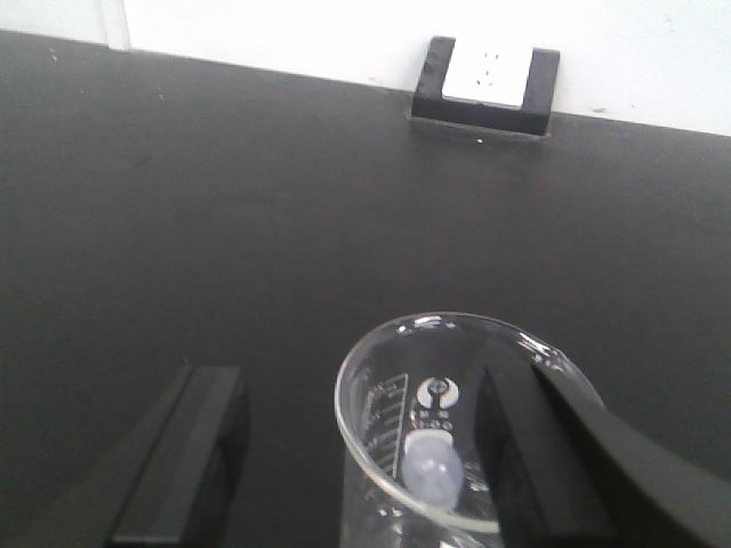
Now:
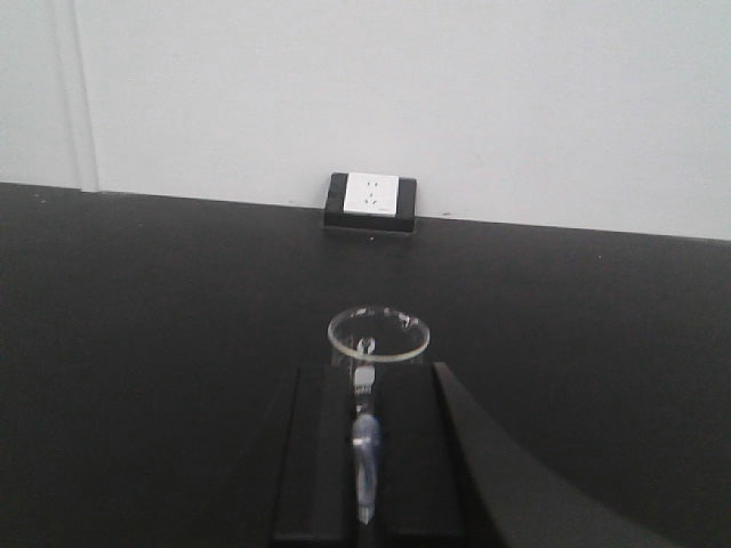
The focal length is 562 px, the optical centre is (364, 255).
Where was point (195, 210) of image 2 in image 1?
[241, 82]
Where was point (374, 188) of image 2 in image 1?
[492, 63]
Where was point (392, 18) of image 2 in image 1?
out of view
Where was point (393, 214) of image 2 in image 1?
[517, 105]
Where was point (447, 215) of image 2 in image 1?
[601, 112]
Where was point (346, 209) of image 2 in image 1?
[447, 93]
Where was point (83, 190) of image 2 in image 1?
[111, 46]
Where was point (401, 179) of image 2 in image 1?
[536, 51]
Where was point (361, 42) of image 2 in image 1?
out of view
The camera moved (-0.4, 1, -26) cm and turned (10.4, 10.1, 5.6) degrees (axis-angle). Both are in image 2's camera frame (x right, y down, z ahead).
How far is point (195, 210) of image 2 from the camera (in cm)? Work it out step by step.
Same point in image 1: (241, 82)
Lens distortion: small
Corrected for the turn = (241, 82) rotated by (-10.4, -10.1, -5.6) degrees = (127, 200)
Shift in x = 127 - 195 = -68 px
Pixels from centre = 127 - 364 = -237 px
Depth = (focal length * move right - pixels from centre * move ahead) / shift = (562 * (-0.4) - (-237) * (-26)) / (-68) = (-224.8 - 6162) / (-68) = -6386.8 / (-68) = 93.9 cm
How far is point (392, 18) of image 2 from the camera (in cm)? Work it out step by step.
Same point in image 1: out of view, so can't triangulate
Estimated depth ≈ 84.1 cm
